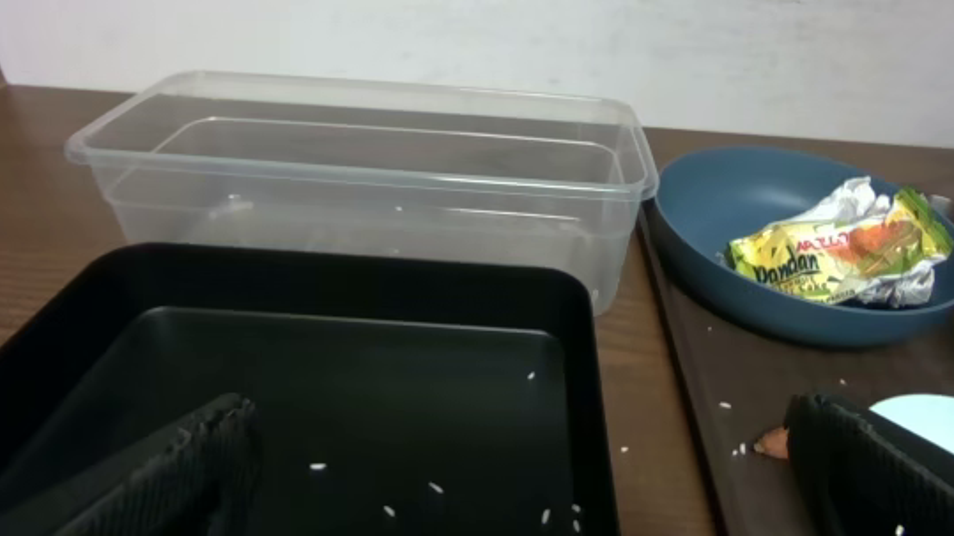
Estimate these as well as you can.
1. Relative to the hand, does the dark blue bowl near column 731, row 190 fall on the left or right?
Right
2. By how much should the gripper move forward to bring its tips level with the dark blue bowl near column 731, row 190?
355 mm
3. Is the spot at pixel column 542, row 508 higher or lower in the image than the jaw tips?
Lower
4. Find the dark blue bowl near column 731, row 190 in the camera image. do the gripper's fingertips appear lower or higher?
Lower
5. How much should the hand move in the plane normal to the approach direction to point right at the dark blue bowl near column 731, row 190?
Right: 169 mm, down: 111 mm
